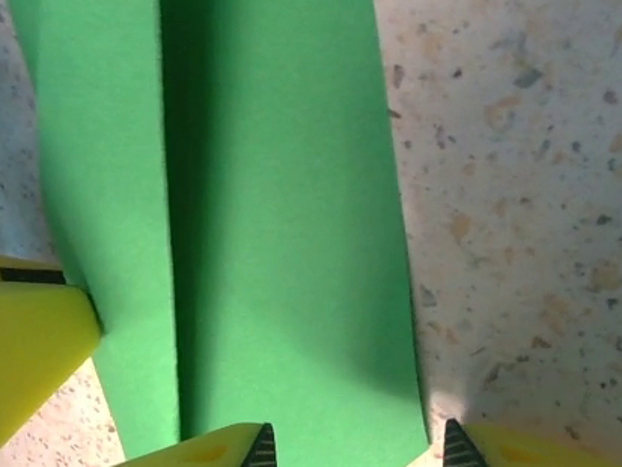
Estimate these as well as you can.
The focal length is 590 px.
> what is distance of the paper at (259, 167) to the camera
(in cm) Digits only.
10.2
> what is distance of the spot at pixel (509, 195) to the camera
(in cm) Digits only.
7.6
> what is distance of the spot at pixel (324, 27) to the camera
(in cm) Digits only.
8.5
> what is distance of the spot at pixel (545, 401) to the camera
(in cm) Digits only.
8.3
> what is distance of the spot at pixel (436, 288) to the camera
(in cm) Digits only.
8.8
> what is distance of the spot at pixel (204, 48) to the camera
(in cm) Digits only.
10.1
